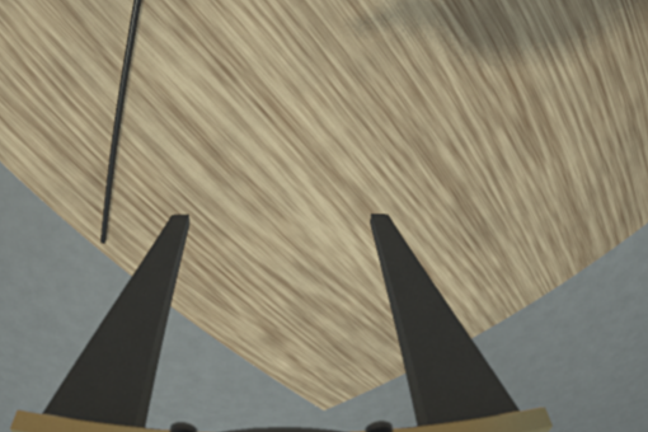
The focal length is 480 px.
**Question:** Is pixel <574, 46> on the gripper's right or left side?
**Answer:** right

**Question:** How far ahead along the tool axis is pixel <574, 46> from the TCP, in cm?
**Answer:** around 18.9 centimetres

